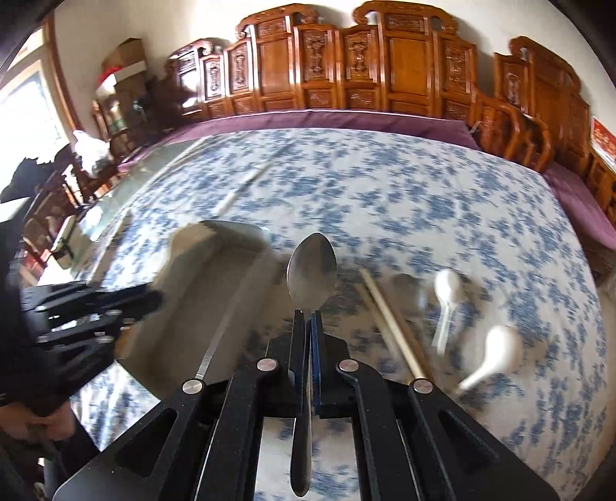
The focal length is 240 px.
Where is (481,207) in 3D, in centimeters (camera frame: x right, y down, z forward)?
(29.4, -8.9, 31.2)

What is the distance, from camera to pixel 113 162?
3.847ft

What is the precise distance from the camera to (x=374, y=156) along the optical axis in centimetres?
43.8

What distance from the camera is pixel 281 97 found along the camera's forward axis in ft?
3.591

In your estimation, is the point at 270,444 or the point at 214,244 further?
the point at 214,244

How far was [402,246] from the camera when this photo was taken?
0.285 m

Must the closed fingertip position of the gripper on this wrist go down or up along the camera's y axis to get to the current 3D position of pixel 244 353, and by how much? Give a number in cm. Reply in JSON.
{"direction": "down", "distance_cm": 6.0}

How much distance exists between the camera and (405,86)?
0.838 meters

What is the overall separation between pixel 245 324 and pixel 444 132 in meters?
1.004

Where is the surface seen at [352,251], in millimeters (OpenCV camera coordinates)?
(56, -11, 291)

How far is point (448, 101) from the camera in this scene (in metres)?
0.790

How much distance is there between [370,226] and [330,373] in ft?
0.860

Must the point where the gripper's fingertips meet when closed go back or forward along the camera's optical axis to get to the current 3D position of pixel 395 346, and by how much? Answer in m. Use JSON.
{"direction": "forward", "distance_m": 0.080}

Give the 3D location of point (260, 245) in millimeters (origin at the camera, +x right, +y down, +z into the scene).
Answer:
(-55, -18, 282)

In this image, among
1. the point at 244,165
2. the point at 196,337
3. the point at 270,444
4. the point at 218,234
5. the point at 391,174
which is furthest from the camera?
the point at 244,165

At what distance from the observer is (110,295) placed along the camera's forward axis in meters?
0.136

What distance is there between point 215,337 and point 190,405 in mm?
139

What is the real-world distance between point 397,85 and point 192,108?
1.358 meters

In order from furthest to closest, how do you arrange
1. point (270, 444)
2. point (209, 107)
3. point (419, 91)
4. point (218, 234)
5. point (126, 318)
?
point (209, 107)
point (419, 91)
point (218, 234)
point (270, 444)
point (126, 318)

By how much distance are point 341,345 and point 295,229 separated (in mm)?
249

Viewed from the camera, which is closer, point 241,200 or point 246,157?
point 241,200

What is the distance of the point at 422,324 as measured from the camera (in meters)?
0.218

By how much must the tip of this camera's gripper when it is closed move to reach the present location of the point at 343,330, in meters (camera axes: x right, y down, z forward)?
(0.035, 0.034, 0.101)

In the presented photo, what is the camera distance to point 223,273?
0.292m

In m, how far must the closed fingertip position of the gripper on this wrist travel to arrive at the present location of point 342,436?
0.126

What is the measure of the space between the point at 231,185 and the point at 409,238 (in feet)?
1.111

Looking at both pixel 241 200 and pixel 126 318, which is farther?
pixel 241 200
